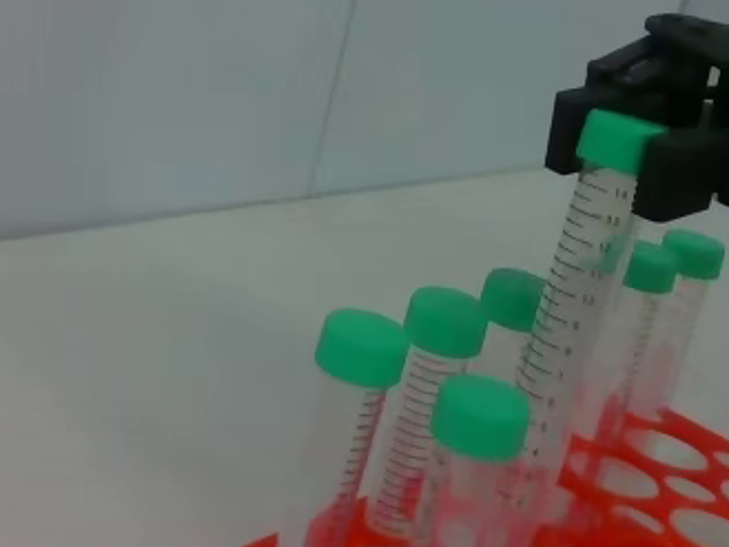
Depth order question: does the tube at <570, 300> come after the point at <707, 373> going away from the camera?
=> no
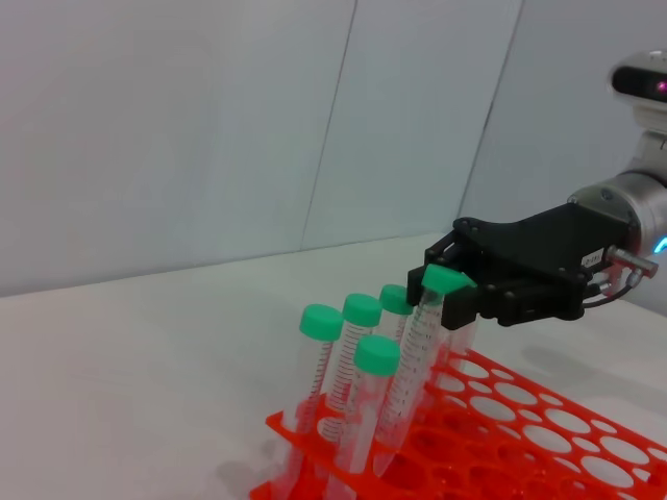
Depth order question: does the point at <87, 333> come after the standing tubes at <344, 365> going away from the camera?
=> yes
